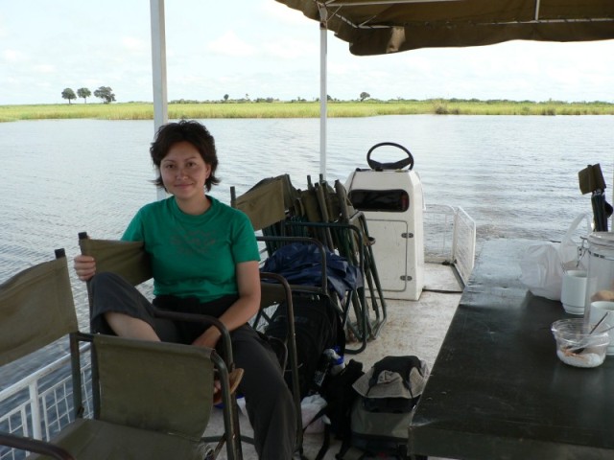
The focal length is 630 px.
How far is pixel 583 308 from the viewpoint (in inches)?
66.1

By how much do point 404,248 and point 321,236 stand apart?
0.92 m

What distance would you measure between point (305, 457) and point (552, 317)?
43.7 inches

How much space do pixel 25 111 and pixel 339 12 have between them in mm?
2788

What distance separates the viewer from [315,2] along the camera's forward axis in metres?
4.27

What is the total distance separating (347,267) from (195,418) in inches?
67.9

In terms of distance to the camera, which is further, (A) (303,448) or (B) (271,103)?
(B) (271,103)

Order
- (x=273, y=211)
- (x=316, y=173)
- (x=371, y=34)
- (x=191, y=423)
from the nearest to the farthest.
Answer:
(x=191, y=423)
(x=273, y=211)
(x=371, y=34)
(x=316, y=173)

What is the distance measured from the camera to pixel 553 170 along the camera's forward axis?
24.4 metres

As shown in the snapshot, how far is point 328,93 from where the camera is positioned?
16.6 ft

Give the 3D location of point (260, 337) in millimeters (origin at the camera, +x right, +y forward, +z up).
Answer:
(-153, 2078, -356)

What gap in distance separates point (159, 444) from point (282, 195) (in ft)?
6.23

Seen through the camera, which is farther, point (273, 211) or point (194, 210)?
point (273, 211)

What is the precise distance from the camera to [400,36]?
537 centimetres

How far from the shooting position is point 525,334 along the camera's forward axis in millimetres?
1542

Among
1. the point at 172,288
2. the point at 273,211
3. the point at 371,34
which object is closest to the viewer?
the point at 172,288

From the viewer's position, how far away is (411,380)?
90.0 inches

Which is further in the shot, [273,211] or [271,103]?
[271,103]

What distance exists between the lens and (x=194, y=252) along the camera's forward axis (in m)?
2.05

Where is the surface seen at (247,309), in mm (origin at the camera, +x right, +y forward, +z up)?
(-193, 2027, -255)

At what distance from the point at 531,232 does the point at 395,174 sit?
29.5ft

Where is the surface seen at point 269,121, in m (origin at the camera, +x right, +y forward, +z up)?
(-2.30, 38.19, 6.60)

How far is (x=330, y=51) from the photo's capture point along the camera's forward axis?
4.81m
